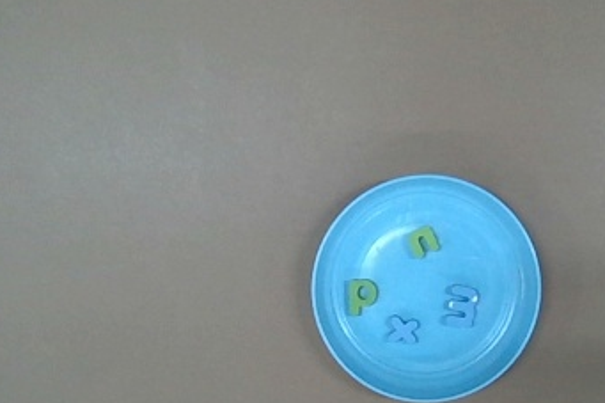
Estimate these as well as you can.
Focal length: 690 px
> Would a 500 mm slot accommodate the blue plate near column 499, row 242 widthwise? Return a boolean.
true
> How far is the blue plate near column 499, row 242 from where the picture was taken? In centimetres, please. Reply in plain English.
Looking through the camera, the blue plate near column 499, row 242 is about 61.3 cm away.
